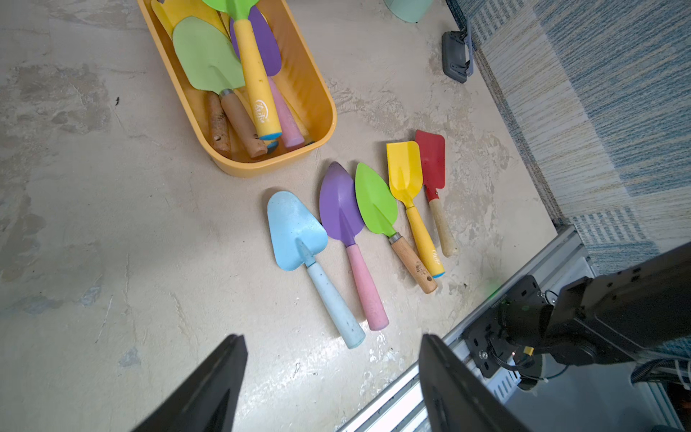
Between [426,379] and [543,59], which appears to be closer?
[426,379]

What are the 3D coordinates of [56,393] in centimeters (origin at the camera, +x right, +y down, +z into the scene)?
(-24.1, 15.0, 20.9)

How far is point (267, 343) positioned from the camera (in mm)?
276

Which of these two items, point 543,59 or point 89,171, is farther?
point 543,59

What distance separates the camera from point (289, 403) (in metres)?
0.27

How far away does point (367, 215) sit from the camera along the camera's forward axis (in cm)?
34.9

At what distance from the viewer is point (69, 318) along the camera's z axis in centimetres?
22.2

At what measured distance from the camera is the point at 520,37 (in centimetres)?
51.8

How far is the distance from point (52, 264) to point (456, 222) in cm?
51.7

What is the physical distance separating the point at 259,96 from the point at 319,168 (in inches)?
5.40

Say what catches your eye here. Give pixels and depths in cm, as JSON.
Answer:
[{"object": "light blue shovel", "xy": [295, 232], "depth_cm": 30.3}, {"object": "pale green shovel", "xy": [207, 56], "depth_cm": 28.8}, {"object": "red shovel", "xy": [432, 156], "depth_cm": 41.6}, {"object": "purple shovel", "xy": [340, 202], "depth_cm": 33.5}, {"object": "yellow shovel", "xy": [403, 169], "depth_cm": 38.1}, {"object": "mottled beige table", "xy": [111, 224], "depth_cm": 24.9}]

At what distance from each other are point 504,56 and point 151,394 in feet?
2.68

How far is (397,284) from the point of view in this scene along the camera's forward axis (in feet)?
1.16

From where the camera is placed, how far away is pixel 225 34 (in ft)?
0.99

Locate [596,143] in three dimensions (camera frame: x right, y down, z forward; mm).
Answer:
(510, -119, 468)

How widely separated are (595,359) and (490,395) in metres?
0.35

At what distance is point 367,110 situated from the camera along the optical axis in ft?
1.33

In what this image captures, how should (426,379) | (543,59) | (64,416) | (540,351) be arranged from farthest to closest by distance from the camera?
(543,59)
(540,351)
(64,416)
(426,379)
